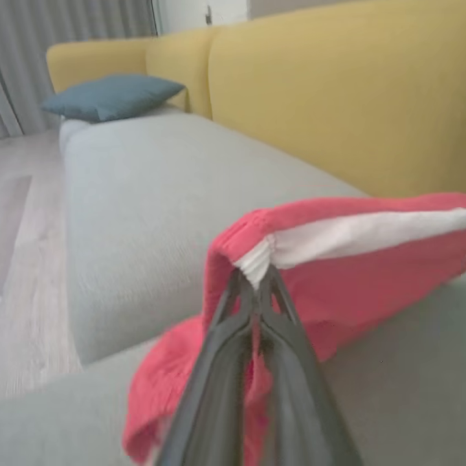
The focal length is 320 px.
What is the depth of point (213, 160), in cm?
73.0
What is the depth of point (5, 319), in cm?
83.7
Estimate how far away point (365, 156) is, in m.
0.654
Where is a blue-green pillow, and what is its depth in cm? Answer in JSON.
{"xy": [116, 98], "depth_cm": 130.2}
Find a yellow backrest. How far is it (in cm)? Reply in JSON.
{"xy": [401, 89], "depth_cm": 54.6}
